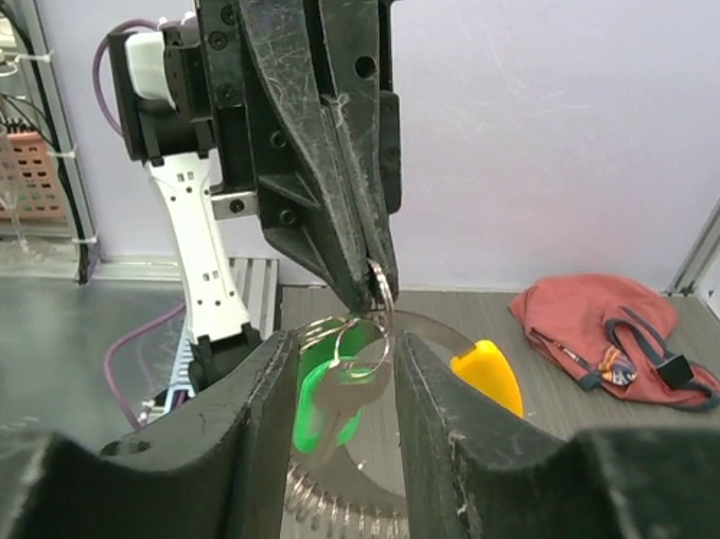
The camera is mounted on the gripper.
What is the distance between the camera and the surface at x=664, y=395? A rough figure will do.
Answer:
~76 centimeters
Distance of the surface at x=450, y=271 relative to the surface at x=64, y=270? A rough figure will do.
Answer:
~62 centimeters
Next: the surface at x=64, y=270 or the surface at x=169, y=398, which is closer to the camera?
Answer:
the surface at x=169, y=398
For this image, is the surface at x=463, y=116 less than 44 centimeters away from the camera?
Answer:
no
